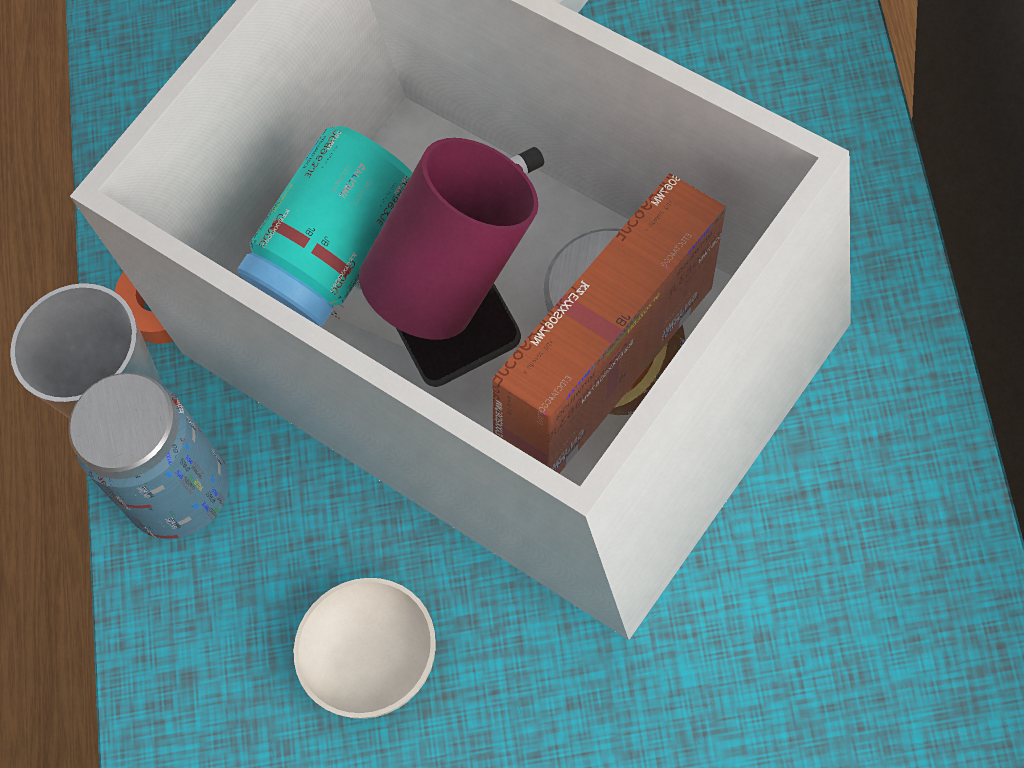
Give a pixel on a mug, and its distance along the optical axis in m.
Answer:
[446,247], 1.152 m

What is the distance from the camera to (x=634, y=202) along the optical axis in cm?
133.6

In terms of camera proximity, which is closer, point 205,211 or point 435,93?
point 205,211

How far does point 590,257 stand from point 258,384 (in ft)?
0.773

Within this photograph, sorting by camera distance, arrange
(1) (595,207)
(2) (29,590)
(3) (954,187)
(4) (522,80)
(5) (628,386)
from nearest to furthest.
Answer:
(5) (628,386) → (4) (522,80) → (1) (595,207) → (3) (954,187) → (2) (29,590)

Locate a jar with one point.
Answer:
(325, 223)

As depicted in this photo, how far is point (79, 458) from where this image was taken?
1.226m

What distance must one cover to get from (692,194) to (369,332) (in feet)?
0.959

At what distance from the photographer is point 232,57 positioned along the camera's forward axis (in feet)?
4.041

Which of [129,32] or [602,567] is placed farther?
[129,32]

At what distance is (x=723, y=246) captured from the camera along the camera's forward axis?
1.304m

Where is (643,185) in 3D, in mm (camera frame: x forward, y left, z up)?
(1302, -86, 131)

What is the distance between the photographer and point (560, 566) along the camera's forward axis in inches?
46.85

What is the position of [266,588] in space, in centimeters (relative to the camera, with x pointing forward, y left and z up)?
(129.9, 16.1, -13.4)

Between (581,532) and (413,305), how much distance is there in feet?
0.622

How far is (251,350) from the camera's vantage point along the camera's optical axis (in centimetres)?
122.8

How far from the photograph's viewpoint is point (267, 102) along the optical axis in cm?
129.0

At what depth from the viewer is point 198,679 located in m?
1.280

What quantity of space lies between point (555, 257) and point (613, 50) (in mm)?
197
